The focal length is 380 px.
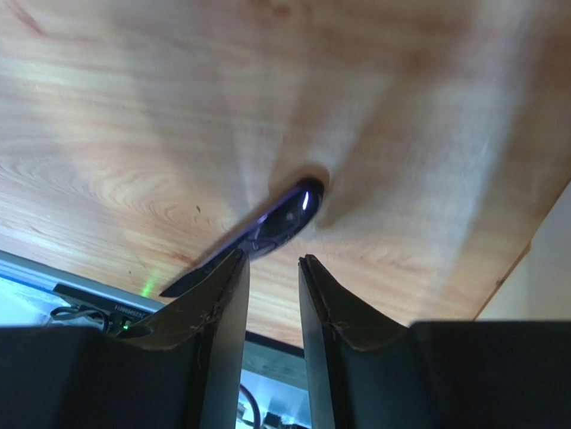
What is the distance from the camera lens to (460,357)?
0.033 m

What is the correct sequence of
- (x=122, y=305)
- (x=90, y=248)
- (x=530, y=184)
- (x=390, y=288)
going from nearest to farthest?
(x=530, y=184) < (x=390, y=288) < (x=90, y=248) < (x=122, y=305)

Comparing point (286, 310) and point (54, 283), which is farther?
point (54, 283)

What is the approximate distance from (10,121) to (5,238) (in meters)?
0.217

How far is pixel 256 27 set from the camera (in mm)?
85

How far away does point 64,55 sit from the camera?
0.112 m

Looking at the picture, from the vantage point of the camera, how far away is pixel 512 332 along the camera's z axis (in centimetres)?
3.4

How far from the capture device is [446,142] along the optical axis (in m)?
0.096

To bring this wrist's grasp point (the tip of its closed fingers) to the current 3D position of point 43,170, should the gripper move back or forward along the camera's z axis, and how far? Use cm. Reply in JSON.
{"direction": "forward", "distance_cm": 3.4}

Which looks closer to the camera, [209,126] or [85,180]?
[209,126]

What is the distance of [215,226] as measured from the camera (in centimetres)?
17.5

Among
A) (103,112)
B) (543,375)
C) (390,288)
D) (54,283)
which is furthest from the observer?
(54,283)

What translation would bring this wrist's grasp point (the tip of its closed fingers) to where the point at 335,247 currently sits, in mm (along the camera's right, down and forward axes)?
(26, -3, 7)

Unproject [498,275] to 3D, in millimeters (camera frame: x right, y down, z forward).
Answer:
(75, 21, 137)

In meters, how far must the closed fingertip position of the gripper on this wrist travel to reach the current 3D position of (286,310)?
0.101

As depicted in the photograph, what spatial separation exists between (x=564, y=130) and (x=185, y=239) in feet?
0.533

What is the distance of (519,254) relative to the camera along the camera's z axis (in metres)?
0.123

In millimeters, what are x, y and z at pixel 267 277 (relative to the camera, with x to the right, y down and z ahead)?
(-10, 33, 205)

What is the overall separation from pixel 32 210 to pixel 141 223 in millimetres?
94

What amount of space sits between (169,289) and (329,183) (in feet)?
0.654

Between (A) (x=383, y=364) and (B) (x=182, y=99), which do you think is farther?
(B) (x=182, y=99)

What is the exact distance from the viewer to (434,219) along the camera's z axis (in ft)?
0.400

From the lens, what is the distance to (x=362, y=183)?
0.388 feet

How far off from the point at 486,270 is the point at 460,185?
0.047 meters

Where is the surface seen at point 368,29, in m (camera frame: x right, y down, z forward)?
(0.017, -0.038, 0.078)

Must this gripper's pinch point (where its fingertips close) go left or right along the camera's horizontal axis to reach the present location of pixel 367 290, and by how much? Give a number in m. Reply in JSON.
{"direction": "right", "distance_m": 0.044}
